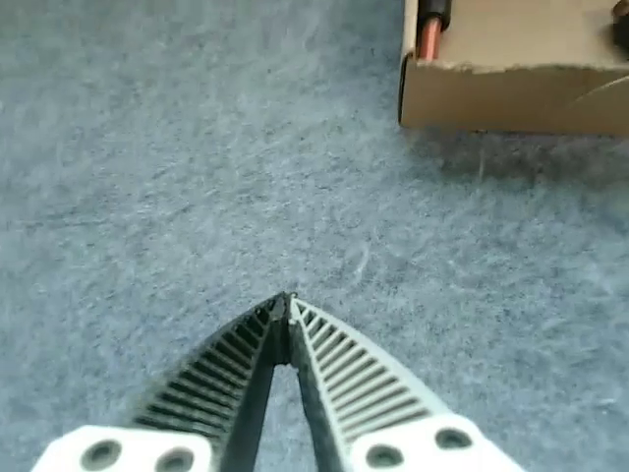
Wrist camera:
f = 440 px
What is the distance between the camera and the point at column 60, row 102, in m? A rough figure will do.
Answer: 0.26 meters
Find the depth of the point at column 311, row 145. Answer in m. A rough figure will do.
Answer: 0.23 meters
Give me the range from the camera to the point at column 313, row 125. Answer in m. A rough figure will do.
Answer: 0.23 meters
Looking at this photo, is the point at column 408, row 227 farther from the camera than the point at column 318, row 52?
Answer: nope
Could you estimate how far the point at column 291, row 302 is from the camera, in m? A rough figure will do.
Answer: 0.13 meters
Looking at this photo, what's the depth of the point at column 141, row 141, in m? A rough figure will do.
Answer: 0.24 meters
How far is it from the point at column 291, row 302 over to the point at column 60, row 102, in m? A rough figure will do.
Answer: 0.22 meters
